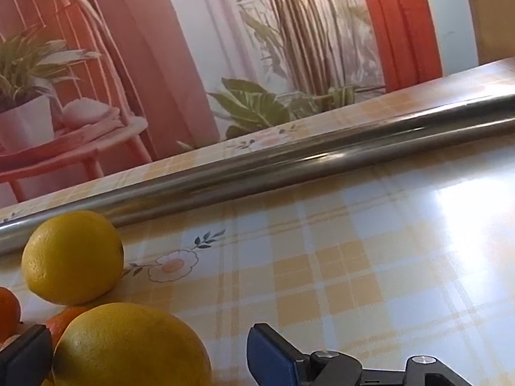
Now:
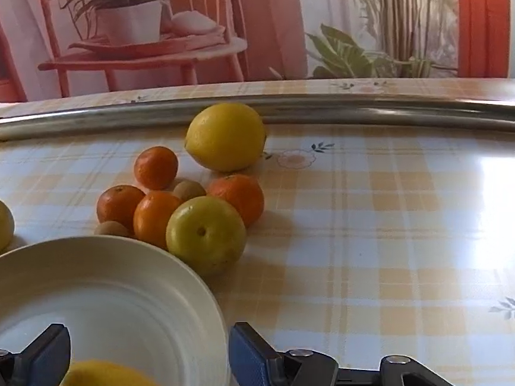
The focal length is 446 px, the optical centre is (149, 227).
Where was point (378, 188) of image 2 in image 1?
[286, 287]
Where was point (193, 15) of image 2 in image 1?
[83, 103]
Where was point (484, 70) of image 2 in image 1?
[415, 77]
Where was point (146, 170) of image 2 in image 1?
out of view
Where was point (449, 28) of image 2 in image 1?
[365, 42]
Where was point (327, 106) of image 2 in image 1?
[209, 181]
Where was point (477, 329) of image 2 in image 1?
out of view
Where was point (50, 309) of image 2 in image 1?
out of view
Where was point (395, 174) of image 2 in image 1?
[310, 256]
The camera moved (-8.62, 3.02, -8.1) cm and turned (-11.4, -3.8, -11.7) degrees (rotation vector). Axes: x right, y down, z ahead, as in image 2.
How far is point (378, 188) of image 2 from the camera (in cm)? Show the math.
Match in image 1: (286, 287)
Lens distortion: too large to triangulate
Depth by eye: about 28.6 cm
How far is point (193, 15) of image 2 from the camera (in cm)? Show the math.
Match in image 1: (83, 103)
Lens distortion: too large to triangulate
Depth by eye: about 74.7 cm
